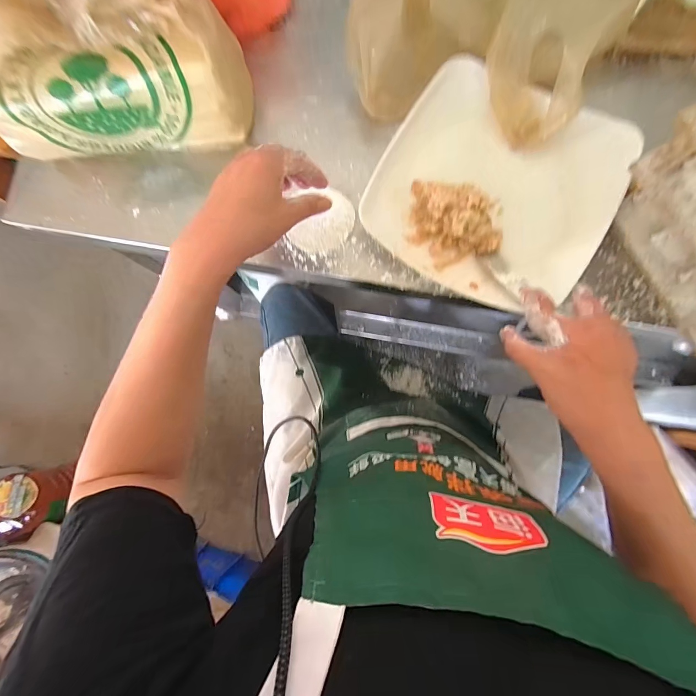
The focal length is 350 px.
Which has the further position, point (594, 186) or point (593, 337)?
point (594, 186)

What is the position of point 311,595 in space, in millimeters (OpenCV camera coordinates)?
(-19, 129, 184)

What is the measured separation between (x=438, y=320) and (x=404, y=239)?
622 millimetres

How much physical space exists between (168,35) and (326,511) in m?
0.43

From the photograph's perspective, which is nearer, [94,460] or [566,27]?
[94,460]

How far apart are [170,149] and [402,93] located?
283 mm

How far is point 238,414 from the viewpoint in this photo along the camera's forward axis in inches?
49.30

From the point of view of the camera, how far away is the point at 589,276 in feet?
1.24

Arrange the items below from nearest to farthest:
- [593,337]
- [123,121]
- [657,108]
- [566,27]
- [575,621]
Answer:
1. [575,621]
2. [593,337]
3. [566,27]
4. [123,121]
5. [657,108]

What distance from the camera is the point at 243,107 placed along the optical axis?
0.39m

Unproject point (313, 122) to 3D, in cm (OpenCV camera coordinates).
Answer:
(-4.1, -26.8, 41.8)

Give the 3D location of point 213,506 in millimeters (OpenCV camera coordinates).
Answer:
(-444, 524, 1166)

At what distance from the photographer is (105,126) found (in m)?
0.36

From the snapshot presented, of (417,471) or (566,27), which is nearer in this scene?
(417,471)

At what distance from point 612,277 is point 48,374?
172.3cm

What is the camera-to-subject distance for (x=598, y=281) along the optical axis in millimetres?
377

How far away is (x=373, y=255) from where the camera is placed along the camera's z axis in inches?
15.34

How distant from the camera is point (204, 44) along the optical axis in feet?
1.05

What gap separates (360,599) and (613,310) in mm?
374

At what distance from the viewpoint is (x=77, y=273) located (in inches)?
52.78

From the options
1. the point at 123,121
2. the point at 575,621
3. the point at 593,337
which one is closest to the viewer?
the point at 575,621

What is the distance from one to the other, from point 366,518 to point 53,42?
48.5 cm

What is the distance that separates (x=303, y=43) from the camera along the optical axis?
0.42 metres
